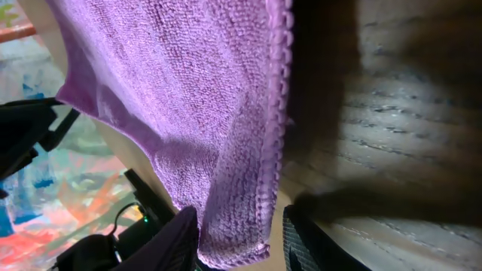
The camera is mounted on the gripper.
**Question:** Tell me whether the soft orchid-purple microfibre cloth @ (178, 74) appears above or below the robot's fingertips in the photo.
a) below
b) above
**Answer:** b)

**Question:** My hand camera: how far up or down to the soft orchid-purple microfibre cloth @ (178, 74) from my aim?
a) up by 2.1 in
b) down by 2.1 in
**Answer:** a)

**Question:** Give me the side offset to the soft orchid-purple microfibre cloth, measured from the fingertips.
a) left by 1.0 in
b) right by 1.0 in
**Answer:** a)

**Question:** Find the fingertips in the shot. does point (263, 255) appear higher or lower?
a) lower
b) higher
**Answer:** a)

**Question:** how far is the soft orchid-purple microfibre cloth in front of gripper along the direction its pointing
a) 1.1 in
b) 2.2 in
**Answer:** a)

